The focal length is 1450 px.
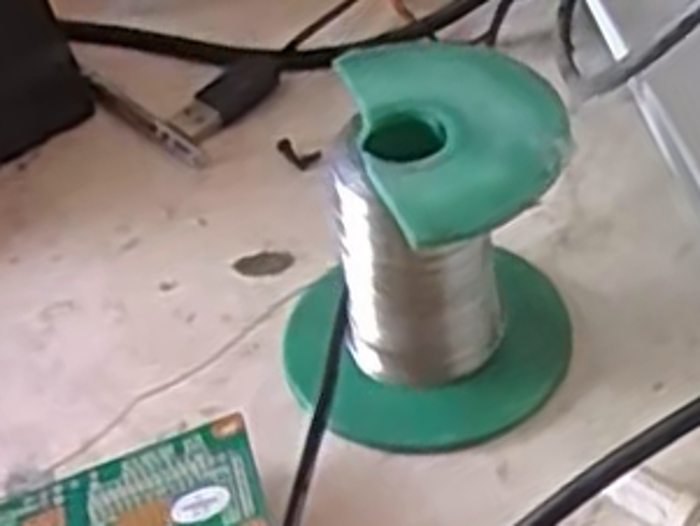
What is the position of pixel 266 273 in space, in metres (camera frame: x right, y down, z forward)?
(-0.022, 0.003, 0.380)

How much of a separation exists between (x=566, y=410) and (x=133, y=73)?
18.5 centimetres

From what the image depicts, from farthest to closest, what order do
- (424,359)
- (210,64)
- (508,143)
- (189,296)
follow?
(210,64) > (189,296) > (424,359) > (508,143)

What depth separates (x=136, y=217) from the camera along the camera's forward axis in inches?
15.78

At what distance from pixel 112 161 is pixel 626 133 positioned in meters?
0.147

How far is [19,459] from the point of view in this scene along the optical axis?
34.3 cm

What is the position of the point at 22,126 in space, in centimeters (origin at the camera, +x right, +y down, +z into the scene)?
(-9.2, -3.8, 41.0)

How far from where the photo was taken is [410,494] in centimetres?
32.4

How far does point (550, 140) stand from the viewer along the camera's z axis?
11.98 inches

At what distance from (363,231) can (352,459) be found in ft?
0.177

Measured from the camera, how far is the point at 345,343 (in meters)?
0.340

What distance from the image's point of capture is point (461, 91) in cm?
31.9

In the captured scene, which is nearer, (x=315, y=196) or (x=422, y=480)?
(x=422, y=480)

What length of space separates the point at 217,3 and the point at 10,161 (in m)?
0.095

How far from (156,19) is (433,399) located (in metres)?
0.193

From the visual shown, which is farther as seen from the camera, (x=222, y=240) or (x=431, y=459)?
(x=222, y=240)

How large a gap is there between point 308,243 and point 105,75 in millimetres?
107

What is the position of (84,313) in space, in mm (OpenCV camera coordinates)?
(-68, 13, 376)

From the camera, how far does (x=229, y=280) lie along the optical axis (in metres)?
0.379

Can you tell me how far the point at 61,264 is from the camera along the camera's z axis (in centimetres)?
38.9

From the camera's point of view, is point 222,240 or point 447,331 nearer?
point 447,331

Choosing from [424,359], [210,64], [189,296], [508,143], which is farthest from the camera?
[210,64]

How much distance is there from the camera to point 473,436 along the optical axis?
332mm
